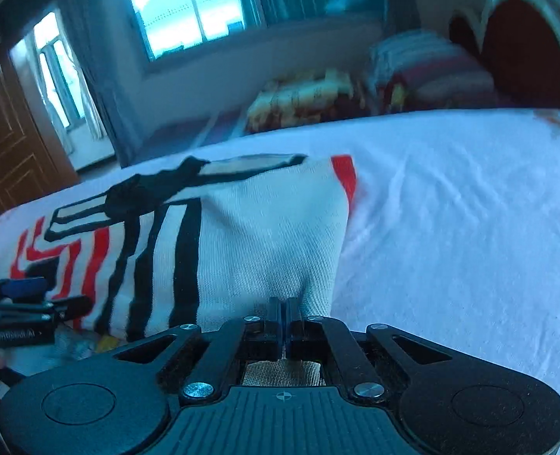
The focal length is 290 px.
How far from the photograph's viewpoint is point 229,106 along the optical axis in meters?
1.653

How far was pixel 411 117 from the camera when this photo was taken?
35.7 centimetres

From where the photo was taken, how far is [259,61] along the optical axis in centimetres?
149.8

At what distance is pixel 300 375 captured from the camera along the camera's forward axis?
4.82 inches

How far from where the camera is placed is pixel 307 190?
0.247 meters

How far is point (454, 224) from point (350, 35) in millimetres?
1649

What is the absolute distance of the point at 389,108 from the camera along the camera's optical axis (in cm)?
102.8

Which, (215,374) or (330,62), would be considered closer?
(215,374)

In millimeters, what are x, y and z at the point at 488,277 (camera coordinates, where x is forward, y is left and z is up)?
(146, -131, -30)

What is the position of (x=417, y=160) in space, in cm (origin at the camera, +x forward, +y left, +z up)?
(26.7, -13.9, 6.9)

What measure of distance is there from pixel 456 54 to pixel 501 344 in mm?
1232

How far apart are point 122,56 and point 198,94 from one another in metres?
0.615

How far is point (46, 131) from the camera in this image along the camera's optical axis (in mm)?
1744

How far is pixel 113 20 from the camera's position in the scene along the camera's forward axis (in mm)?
1255

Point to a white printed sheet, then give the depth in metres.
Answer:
(459, 220), 0.189 metres

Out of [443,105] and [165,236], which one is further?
[443,105]

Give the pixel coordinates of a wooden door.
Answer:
(8, 131)

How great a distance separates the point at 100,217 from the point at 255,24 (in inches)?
64.14

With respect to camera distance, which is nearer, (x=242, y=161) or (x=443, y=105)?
(x=242, y=161)
